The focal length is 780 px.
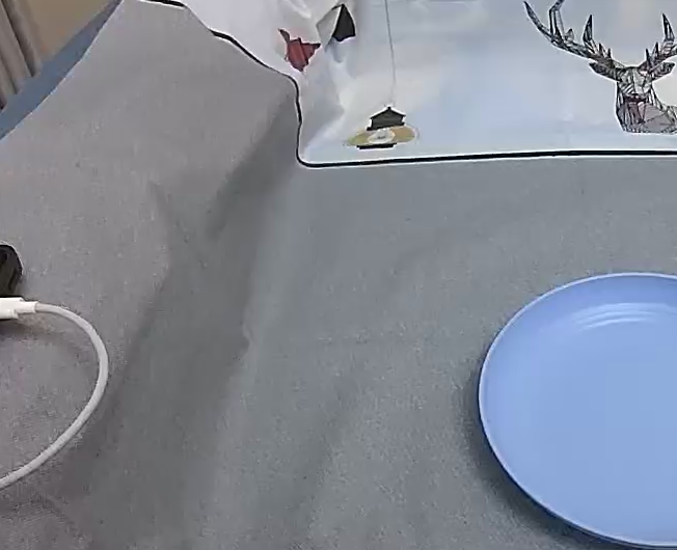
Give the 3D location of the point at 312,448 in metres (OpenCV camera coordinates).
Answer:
(-0.016, 0.097, 0.431)

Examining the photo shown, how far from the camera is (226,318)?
48.0 centimetres

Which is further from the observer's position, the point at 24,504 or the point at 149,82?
the point at 149,82

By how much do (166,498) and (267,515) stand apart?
0.186ft

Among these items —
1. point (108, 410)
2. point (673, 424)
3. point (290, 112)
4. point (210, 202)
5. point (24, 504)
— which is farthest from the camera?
point (290, 112)

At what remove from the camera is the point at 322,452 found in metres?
0.43

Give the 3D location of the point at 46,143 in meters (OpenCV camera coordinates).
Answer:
(-0.174, -0.082, 0.433)

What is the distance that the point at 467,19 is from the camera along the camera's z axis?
704mm

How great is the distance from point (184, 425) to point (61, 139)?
18.5 centimetres

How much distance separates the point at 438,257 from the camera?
21.20 inches

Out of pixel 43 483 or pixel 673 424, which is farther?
pixel 673 424

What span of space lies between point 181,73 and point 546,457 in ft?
1.14

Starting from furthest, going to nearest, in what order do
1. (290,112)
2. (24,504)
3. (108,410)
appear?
(290,112) > (108,410) > (24,504)

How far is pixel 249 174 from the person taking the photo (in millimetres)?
526

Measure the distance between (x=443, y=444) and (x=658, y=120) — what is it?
0.38 metres

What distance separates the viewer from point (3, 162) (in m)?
0.42

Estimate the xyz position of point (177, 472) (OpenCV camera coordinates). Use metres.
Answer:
(-0.088, 0.102, 0.399)

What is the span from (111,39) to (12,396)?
0.989ft

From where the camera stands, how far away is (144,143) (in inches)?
17.97

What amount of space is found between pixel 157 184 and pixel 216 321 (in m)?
0.09

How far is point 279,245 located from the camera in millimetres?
564

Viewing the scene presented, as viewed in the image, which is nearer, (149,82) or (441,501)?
(441,501)

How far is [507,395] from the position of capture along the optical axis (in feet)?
1.40
